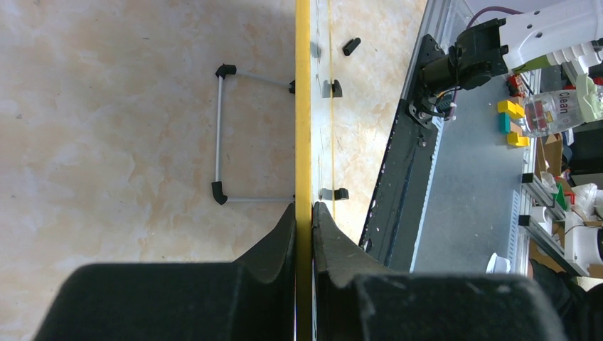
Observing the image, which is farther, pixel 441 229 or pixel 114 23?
pixel 441 229

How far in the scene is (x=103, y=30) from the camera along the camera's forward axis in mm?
285

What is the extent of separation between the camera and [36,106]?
0.824ft

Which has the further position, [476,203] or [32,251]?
[476,203]

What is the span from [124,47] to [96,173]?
0.409 feet

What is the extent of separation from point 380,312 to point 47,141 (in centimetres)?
31.8

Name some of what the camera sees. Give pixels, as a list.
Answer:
- wire stand (219,136)

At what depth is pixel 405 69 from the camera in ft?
1.88

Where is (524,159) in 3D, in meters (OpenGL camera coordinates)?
(0.616, 0.031, -0.861)

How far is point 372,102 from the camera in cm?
50.5

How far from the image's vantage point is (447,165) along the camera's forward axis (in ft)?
2.02

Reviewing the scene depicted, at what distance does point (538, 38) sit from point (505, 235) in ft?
1.60

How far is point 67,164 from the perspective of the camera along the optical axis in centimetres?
25.9

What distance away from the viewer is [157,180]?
0.30m

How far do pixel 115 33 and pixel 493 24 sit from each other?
0.51 m

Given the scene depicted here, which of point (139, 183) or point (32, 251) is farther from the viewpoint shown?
point (139, 183)

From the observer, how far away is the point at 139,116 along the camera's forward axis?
29.6 cm

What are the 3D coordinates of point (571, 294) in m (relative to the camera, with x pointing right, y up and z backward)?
(0.820, -0.385, -0.942)
